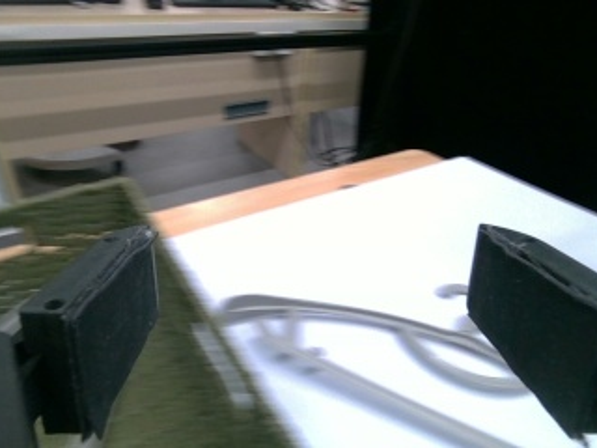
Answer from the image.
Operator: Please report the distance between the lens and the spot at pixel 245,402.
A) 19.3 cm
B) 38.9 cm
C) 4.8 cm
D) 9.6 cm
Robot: A
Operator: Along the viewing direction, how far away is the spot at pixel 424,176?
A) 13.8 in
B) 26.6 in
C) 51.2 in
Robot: B
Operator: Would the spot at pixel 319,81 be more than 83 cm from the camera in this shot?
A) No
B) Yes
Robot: B
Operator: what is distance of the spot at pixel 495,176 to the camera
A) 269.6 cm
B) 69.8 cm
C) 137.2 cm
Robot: B
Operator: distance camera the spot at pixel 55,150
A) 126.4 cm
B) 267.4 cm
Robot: A
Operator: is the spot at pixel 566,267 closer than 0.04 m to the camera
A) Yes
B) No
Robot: B
